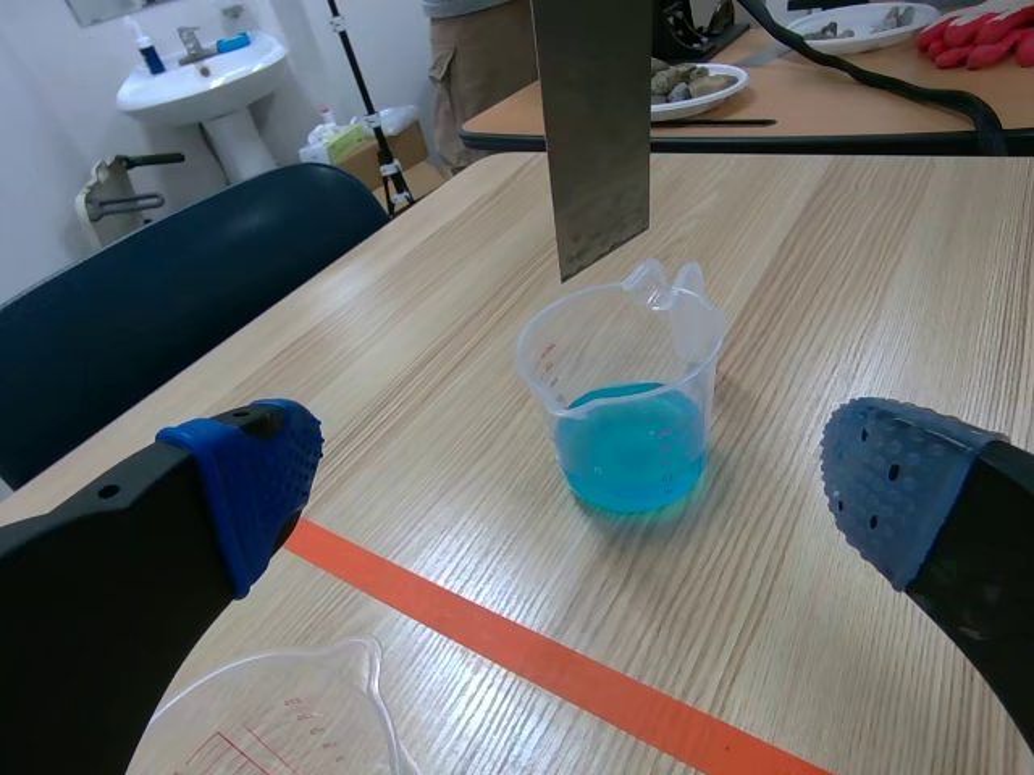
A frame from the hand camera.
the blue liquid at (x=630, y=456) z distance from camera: 28 cm
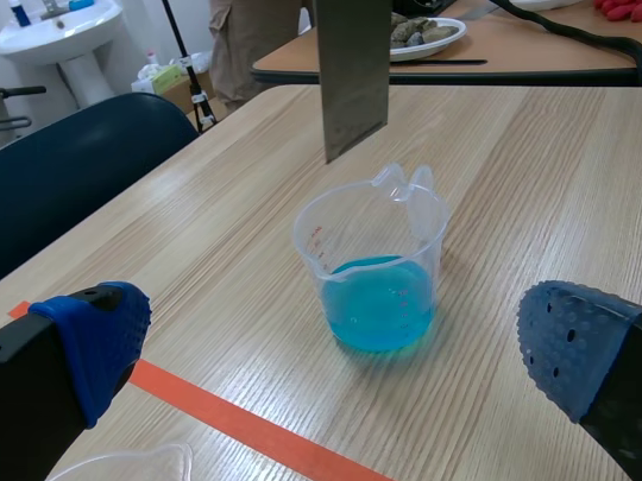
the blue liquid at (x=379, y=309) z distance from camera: 28 cm
